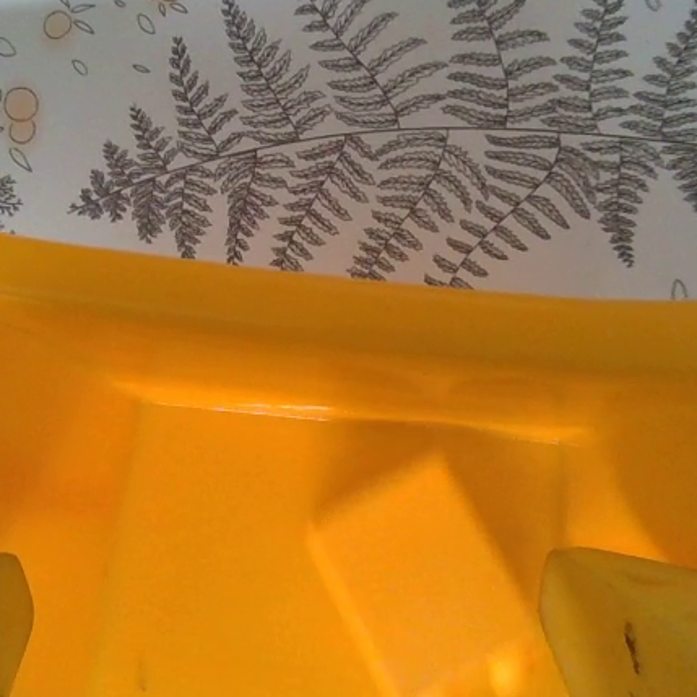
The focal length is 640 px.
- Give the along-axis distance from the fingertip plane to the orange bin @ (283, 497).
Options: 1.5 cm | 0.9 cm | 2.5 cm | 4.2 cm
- 4.2 cm
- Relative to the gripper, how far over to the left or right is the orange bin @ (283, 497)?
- 0.2 cm right
